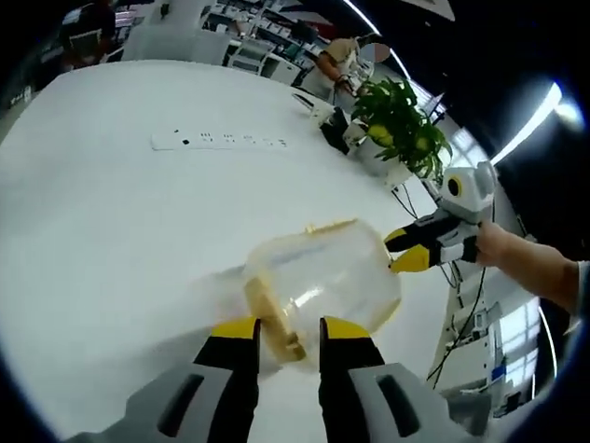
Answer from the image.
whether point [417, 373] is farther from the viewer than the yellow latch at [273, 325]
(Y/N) Y
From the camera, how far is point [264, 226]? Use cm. The camera is 23.8cm from point [264, 226].
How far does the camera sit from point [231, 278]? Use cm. 17.7cm or so.
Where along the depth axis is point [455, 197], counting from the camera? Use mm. Close to 193mm.
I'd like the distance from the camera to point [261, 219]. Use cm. Depth: 24.1cm.
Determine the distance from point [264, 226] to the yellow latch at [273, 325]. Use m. approx 0.146m
